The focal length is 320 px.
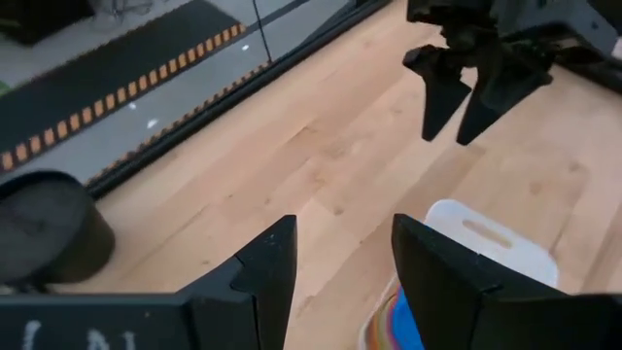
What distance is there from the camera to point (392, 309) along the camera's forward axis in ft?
1.01

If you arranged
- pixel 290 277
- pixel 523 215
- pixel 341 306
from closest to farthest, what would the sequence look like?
pixel 290 277 → pixel 341 306 → pixel 523 215

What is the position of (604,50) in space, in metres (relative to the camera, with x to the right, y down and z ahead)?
(0.191, -0.084, 0.204)

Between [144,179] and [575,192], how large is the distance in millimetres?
633

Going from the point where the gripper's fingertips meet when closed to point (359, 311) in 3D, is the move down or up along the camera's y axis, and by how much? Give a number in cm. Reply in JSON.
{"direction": "down", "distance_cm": 13.9}

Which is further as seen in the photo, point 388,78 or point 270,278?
point 388,78

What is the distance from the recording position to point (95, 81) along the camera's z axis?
6.072 feet

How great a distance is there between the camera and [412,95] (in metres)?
0.55

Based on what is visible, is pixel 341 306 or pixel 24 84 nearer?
pixel 341 306

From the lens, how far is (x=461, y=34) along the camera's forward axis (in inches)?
10.90

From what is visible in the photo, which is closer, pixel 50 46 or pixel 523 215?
pixel 523 215

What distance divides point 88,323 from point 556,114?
69.0 cm

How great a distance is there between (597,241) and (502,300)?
518mm

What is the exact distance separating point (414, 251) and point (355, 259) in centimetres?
33.1

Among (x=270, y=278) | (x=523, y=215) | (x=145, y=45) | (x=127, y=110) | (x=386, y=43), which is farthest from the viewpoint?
(x=145, y=45)

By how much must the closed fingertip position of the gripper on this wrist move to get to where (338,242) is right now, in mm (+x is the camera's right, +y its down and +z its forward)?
(23, 65, 303)

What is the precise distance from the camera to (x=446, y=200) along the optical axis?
1.469 ft

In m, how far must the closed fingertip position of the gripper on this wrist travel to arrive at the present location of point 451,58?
0.27

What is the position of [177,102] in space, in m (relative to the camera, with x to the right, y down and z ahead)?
(-0.775, -0.430, 1.784)

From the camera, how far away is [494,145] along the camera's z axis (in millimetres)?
504

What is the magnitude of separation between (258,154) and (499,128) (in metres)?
0.40

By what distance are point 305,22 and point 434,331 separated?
7.650 ft

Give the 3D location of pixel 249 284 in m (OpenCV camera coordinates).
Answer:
(-0.013, 0.021, 0.062)

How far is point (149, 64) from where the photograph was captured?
6.224 ft

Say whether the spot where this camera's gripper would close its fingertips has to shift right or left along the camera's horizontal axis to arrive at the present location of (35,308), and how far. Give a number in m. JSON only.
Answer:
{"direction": "left", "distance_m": 0.041}

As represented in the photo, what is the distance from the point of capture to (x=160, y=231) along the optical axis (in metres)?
0.41

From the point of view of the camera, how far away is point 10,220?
317mm
